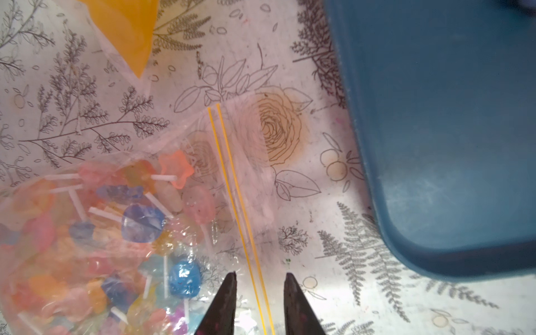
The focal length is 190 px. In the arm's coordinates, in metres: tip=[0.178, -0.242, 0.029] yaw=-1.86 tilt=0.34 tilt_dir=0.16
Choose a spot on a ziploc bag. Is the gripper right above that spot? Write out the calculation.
Ziploc bag: at (127, 234)
Going straight down, the gripper lands at: (266, 255)
Gap right in the image ≈ -0.085 m
Gap up in the image ≈ 0.012 m
Image right, in the arm's axes = (cos(yaw), sin(yaw)) = (cos(-1.86), sin(-1.86)) = (-0.285, -0.958)
Image up, in the arm's axes = (-sin(yaw), cos(yaw)) = (0.958, -0.285)
Move = gap right * image right + gap up * image up = -0.085 * (-0.285, -0.958) + 0.012 * (0.958, -0.285) = (0.036, 0.078) m
Target = tip + move = (0.178, -0.242) + (0.036, 0.078) = (0.214, -0.164) m
Distance to move = sqrt(0.036^2 + 0.078^2) = 0.086 m
Lined up (within 0.02 m)? 0.086 >= 0.02, so no
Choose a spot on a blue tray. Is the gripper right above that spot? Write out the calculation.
Blue tray: at (438, 62)
Going straight down, the gripper lands at: (266, 255)
Gap right in the image ≈ 0.076 m
Gap up in the image ≈ 0.097 m
Image right, in the arm's axes = (cos(yaw), sin(yaw)) = (cos(-1.86), sin(-1.86)) = (-0.285, -0.958)
Image up, in the arm's axes = (-sin(yaw), cos(yaw)) = (0.958, -0.285)
Move = gap right * image right + gap up * image up = 0.076 * (-0.285, -0.958) + 0.097 * (0.958, -0.285) = (0.071, -0.100) m
Target = tip + move = (0.178, -0.242) + (0.071, -0.100) = (0.249, -0.342) m
Distance to move = sqrt(0.071^2 + (-0.100)^2) = 0.123 m
Lined up (within 0.02 m)? 0.123 >= 0.02, so no
